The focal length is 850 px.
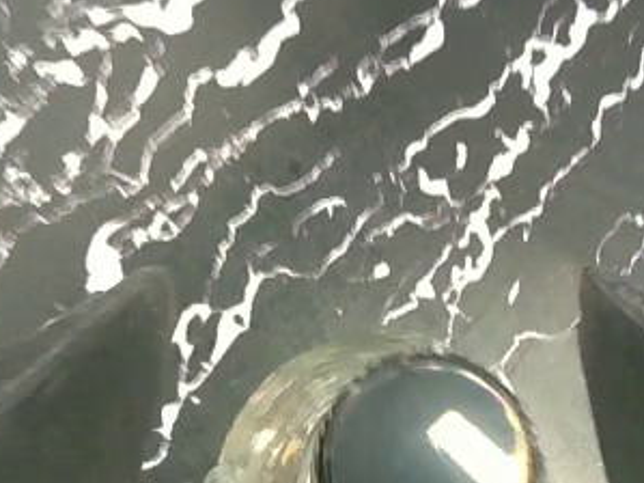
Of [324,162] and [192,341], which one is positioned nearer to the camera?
[192,341]

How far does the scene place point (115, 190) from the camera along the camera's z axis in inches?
15.51

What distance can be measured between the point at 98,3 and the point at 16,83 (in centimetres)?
5.7

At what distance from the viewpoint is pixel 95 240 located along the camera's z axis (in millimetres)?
386

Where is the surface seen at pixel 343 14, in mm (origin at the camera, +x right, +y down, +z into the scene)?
(11, -115, 422)

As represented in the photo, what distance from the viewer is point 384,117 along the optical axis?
15.86 inches

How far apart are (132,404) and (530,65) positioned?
0.328 metres

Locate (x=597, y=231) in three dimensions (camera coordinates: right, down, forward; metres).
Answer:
(0.127, -0.004, 0.381)

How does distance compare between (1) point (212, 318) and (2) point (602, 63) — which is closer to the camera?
(1) point (212, 318)

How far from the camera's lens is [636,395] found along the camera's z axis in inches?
4.62

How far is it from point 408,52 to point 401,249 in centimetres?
10.3

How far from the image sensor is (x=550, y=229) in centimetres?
38.2

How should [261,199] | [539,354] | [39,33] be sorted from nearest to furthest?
[539,354], [261,199], [39,33]

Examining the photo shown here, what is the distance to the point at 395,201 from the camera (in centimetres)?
38.8

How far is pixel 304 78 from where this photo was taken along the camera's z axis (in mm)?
410

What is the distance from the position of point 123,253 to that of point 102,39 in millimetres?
113

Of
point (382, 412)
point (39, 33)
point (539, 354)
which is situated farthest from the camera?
point (39, 33)

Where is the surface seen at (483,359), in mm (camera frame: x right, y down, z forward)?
(70, 50, 363)

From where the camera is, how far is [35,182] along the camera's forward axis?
1.300 feet

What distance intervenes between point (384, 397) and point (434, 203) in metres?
0.284

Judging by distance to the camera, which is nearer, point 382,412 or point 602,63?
point 382,412

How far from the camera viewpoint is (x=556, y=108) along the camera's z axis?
0.402 metres

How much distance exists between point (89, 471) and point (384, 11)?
347 mm
